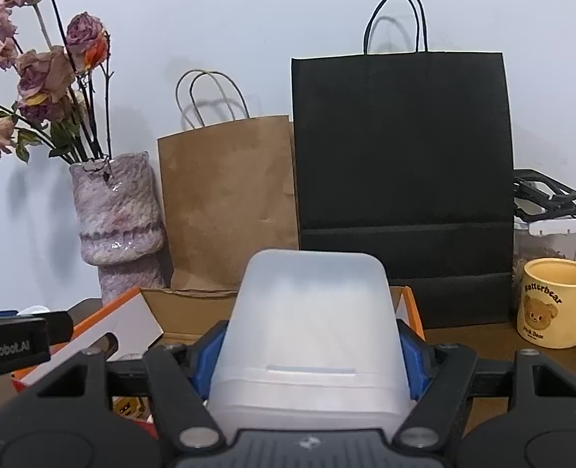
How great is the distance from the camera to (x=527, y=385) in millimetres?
64

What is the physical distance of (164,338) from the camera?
1.476ft

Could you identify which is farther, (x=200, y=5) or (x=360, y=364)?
(x=200, y=5)

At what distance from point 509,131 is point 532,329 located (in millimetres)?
224

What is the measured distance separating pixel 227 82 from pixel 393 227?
0.320 m

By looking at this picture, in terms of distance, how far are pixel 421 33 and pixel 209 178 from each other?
36.1 centimetres

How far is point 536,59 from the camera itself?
41.8cm

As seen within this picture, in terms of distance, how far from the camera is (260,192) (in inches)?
18.75

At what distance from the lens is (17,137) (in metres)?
0.426

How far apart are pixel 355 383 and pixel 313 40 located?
0.505 meters

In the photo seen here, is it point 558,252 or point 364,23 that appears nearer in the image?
point 558,252

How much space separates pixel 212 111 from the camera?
1.748 feet

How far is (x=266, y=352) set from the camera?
0.089 m

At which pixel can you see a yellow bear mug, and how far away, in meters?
[559,304], 0.306 meters

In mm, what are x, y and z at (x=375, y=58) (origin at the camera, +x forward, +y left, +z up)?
(380, -96, 199)

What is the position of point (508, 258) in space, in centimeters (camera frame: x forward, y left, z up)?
(38.4, -25.7, -2.8)

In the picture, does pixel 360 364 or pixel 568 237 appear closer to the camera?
pixel 360 364

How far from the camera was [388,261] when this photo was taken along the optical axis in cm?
41.7
